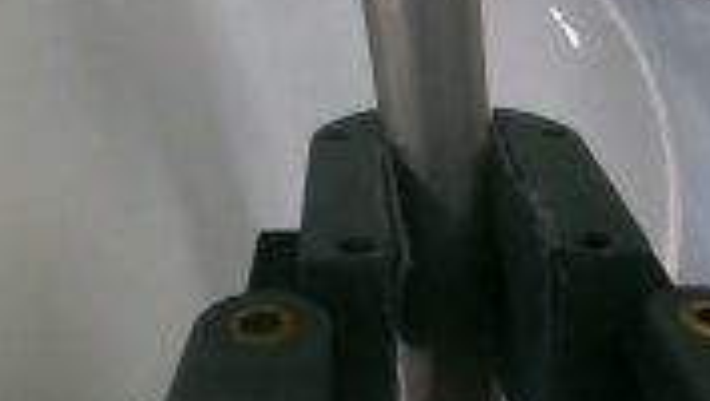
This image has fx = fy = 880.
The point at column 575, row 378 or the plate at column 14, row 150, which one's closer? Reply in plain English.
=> In the comparison between the plate at column 14, row 150 and the point at column 575, row 378, the closer to the camera is the point at column 575, row 378.
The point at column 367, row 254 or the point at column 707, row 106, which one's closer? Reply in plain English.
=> In the comparison between the point at column 707, row 106 and the point at column 367, row 254, the closer to the camera is the point at column 367, row 254.
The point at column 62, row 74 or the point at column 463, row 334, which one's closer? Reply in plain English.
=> In the comparison between the point at column 463, row 334 and the point at column 62, row 74, the closer to the camera is the point at column 463, row 334.
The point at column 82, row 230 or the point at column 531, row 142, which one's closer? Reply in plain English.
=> In the comparison between the point at column 531, row 142 and the point at column 82, row 230, the closer to the camera is the point at column 531, row 142.
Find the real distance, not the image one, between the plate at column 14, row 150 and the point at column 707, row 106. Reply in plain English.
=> The distance separating the plate at column 14, row 150 and the point at column 707, row 106 is roughly 0.169 metres.
